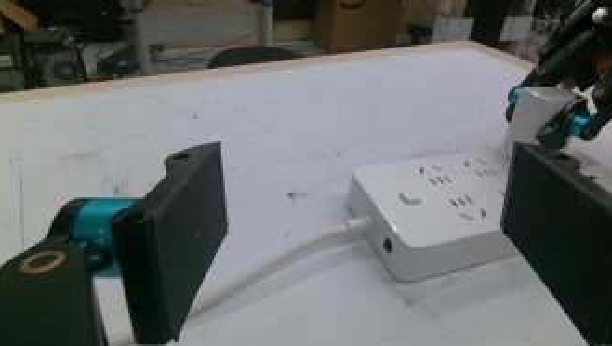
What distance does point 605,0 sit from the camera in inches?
10.47

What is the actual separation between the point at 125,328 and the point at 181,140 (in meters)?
0.192

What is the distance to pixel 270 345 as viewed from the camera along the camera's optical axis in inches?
8.23

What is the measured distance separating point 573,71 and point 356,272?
0.237 meters

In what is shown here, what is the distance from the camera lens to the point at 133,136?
0.370 metres

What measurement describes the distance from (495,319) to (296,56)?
114.9cm

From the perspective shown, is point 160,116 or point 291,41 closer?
point 160,116

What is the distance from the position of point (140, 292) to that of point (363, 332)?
16.8 centimetres

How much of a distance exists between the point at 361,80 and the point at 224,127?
0.212 metres

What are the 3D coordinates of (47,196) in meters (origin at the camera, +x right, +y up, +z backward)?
(-0.182, -0.016, -0.295)

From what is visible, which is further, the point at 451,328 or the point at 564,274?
the point at 451,328

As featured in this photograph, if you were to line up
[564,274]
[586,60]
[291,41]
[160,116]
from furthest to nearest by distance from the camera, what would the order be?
[291,41] > [160,116] > [586,60] > [564,274]

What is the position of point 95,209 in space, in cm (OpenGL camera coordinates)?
(-4.0, -0.7, -8.0)

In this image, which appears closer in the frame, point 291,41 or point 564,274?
point 564,274

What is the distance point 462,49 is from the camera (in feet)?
2.254

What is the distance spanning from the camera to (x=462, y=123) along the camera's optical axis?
0.437 meters

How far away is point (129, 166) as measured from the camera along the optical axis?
0.332 m

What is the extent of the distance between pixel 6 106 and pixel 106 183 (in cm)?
17.8

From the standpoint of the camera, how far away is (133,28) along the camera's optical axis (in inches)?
66.53

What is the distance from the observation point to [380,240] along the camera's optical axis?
25.7 centimetres

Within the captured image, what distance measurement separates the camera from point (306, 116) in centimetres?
42.5

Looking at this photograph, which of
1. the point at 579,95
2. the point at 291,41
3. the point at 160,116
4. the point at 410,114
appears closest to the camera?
the point at 579,95

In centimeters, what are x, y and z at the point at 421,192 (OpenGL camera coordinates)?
(8.0, -1.3, -27.4)
